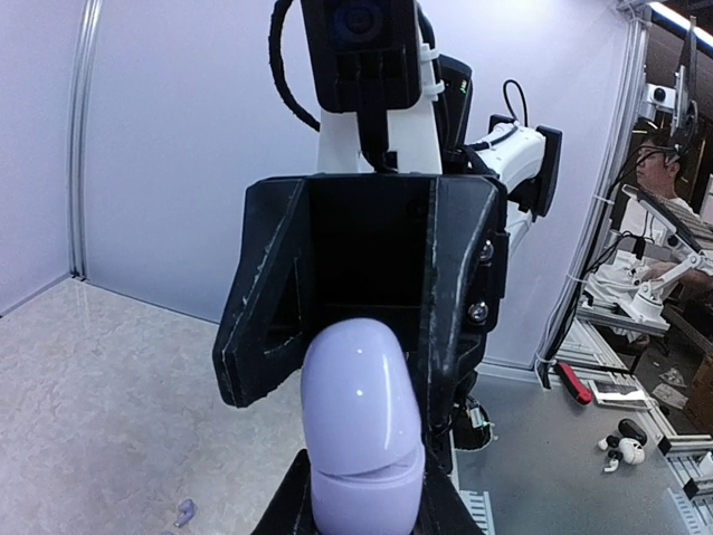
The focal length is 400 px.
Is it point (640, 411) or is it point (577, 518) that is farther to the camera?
point (640, 411)

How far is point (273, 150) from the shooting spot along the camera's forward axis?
2.108ft

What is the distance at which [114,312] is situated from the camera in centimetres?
63.3

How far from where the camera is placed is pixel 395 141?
0.480 feet

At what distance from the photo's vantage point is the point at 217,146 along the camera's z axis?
0.649 m

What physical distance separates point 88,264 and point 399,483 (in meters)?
0.941

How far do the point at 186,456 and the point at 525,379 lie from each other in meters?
0.600

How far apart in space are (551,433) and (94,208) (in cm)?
98.0

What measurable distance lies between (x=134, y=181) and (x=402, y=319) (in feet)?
2.417

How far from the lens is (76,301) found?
62.8 cm

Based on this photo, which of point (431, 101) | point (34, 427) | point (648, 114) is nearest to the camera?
point (431, 101)

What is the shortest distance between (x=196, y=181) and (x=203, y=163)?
3.7 cm

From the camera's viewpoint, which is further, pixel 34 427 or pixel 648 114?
pixel 648 114

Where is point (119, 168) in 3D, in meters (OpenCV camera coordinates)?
(-0.478, -0.200, 0.680)

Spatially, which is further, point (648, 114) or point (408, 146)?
point (648, 114)

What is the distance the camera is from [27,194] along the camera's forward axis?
1.854ft

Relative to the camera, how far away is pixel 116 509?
303 mm

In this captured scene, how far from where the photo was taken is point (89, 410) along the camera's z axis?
1.355 ft

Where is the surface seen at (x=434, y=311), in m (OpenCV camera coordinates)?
(0.016, 0.009, 0.082)

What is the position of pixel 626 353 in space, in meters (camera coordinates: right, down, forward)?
(1.073, 0.342, 1.292)

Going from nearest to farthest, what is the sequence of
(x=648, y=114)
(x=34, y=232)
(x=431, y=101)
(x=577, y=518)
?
(x=431, y=101), (x=577, y=518), (x=648, y=114), (x=34, y=232)

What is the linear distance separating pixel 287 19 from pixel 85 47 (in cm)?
43.8

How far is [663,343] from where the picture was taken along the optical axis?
295.5 centimetres
